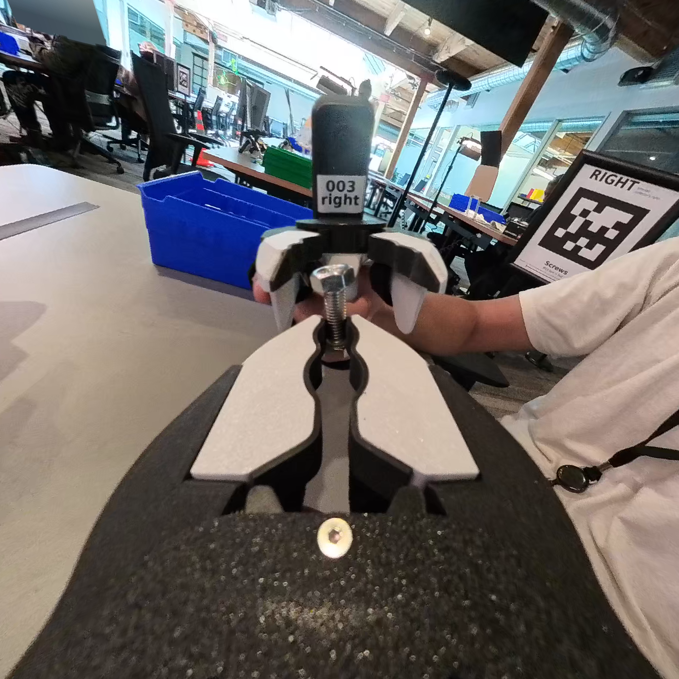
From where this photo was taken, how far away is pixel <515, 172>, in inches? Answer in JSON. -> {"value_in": 182}
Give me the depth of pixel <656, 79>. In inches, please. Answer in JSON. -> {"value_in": 122}
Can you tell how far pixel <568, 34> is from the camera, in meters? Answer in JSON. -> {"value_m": 3.03}
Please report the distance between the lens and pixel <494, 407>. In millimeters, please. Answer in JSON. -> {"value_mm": 1757}
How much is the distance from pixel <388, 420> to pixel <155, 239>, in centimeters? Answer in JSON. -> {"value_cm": 43}
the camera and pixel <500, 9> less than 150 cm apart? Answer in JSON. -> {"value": false}
